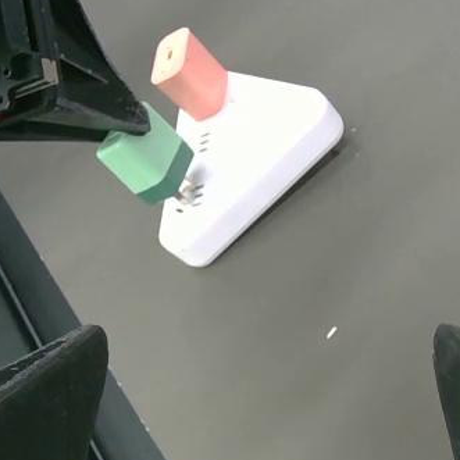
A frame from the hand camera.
[request] If the pink plug at <186, 74> slid steadily rightward across the picture while the white triangular socket block at <275, 127> stayed put, would their side-to-side gap shrink at first?
[reply] yes
[request] If the photo were rotated 90 degrees clockwise, would the pink plug at <186, 74> appear below or above the white triangular socket block at <275, 127>?
[reply] above
[request] When a scanner sweeps this picture from top to bottom, does it reach the pink plug at <186, 74> later than the green plug at <149, 161>?
[reply] no
[request] With y measured upward from the image's bottom edge, which of the green plug at <149, 161> or the pink plug at <186, 74> comes first when sorting by y descending?
[reply] the pink plug
